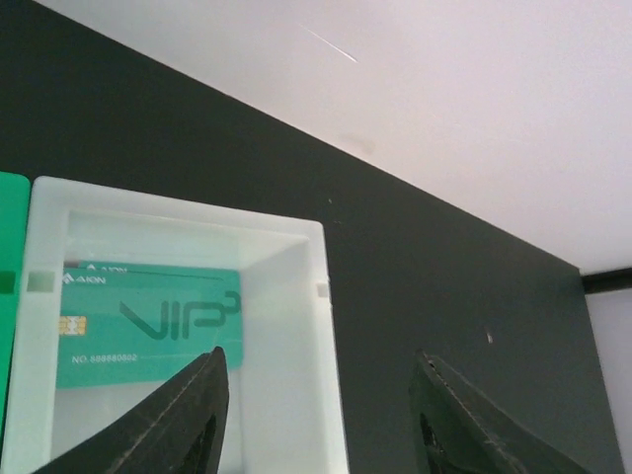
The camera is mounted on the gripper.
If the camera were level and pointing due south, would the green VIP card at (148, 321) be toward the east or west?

East.

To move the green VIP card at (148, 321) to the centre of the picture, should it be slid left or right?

Right.

